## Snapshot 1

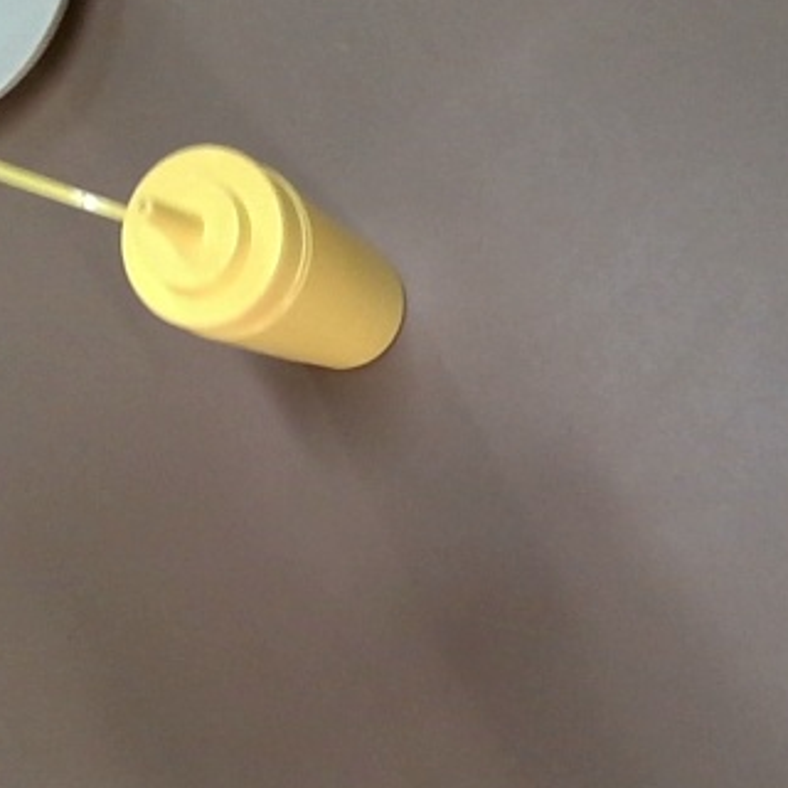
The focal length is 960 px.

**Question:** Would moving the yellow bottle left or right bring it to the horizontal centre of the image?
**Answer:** Right

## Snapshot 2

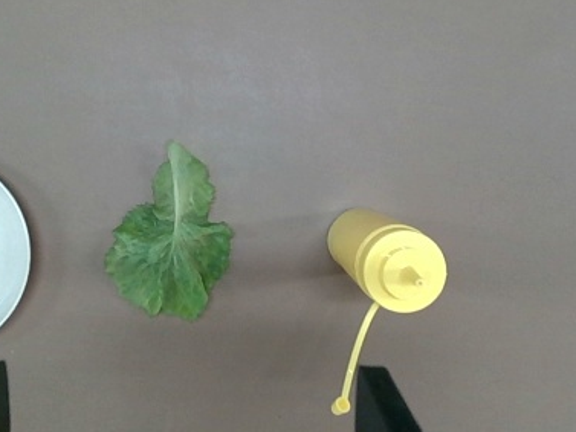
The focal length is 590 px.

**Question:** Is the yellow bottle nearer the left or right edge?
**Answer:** Right

